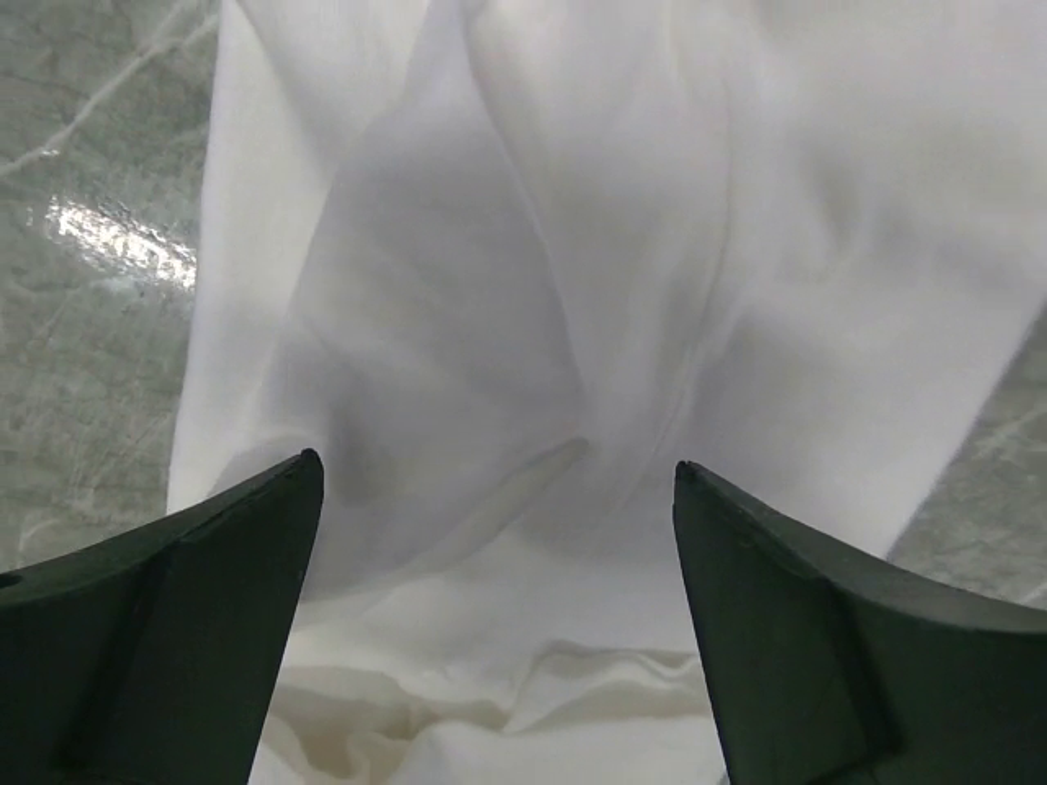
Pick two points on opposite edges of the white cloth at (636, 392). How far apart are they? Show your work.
Physical size ≈ 23.3 cm
Edge pixels: (182, 392), (990, 392)
Size in pixels = 990 − 182 = 808 px
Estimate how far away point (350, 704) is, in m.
0.211
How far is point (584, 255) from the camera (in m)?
0.161
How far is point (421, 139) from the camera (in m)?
0.145
